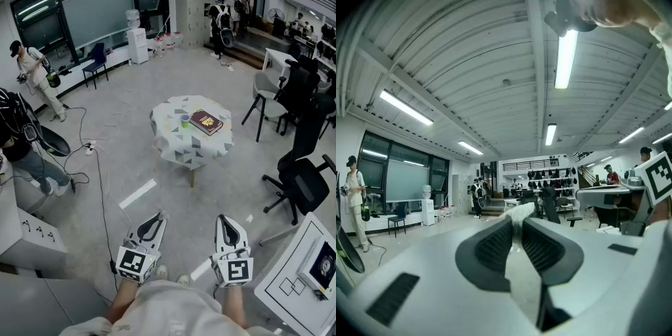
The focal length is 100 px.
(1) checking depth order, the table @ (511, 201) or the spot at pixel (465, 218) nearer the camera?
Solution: The table @ (511, 201), it seems.
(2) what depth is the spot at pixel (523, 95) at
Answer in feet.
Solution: Maybe 5.3 feet.
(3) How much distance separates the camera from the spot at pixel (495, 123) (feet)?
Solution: Estimated at 8.2 feet.
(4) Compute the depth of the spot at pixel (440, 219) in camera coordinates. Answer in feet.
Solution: It's roughly 9.9 feet from the lens.
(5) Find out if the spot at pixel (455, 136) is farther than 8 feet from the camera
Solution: yes
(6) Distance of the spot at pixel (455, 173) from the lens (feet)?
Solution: About 14.8 feet from the camera.
